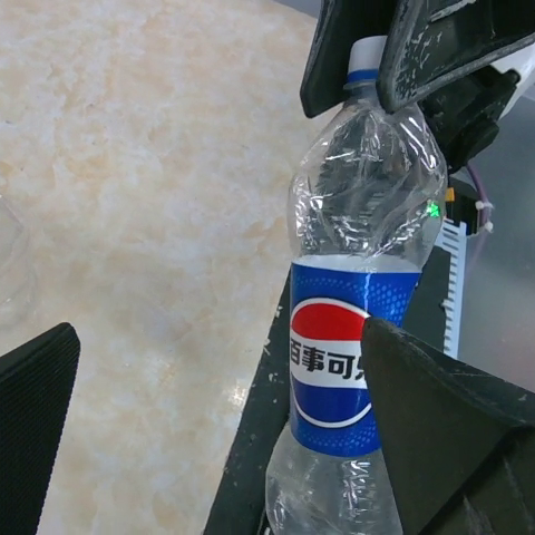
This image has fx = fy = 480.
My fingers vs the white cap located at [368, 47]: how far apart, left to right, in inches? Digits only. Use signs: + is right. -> +2.3
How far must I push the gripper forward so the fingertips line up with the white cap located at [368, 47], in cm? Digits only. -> 10.6
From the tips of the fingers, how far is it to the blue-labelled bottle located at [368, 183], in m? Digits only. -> 0.085
